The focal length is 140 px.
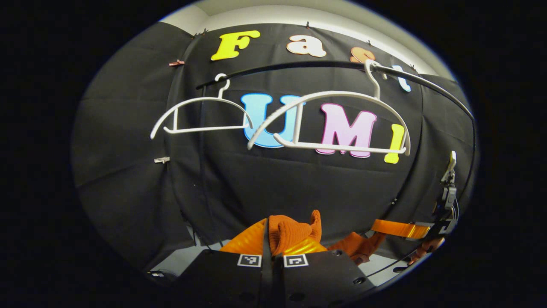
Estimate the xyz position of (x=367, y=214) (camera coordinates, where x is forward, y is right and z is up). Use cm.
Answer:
(75.9, 72.3, -50.9)

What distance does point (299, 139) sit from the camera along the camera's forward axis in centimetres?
66.6

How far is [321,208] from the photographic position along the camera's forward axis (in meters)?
0.74

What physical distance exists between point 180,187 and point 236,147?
52.4 centimetres

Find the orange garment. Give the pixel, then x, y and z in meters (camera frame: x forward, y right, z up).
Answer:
[290, 233], at (0.094, 0.014, -0.072)

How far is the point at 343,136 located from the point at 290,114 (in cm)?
31.0

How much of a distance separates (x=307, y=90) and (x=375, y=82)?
0.52 metres

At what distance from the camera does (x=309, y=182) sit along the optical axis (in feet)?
2.26

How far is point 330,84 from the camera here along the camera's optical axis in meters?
0.57

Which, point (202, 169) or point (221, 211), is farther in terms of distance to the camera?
point (221, 211)

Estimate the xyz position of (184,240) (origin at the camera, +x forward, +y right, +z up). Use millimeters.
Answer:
(753, -741, -811)

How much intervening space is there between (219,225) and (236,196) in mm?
386

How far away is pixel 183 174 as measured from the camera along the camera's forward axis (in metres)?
0.75

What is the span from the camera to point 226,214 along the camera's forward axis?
81.3 cm

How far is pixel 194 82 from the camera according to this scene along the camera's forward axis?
589mm

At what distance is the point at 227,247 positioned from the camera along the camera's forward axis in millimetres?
76

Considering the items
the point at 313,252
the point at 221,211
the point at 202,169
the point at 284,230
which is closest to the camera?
the point at 313,252

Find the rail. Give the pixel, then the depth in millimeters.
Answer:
[298, 65], 202 millimeters

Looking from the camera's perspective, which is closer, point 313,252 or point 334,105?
point 313,252

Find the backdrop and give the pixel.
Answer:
[277,183]
